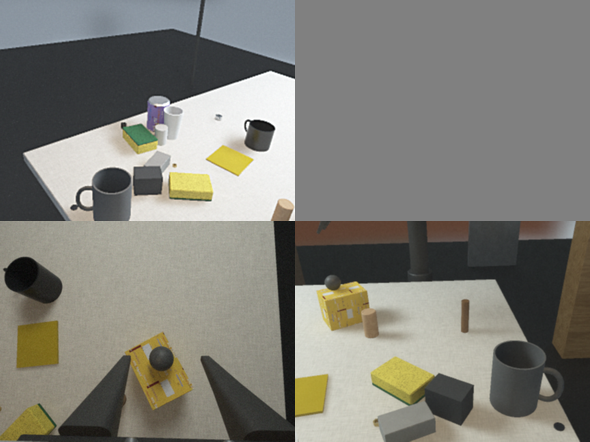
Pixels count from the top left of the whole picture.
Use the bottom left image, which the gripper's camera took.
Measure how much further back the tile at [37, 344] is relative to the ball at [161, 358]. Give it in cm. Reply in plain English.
Approximately 15.5 centimeters.

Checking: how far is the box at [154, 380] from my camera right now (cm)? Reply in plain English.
The camera is 25.7 centimeters from the box at [154, 380].

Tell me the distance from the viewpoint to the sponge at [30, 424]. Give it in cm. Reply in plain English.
Roughly 32.2 centimeters from the viewpoint.

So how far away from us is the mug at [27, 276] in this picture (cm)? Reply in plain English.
About 37.9 centimeters from the camera.

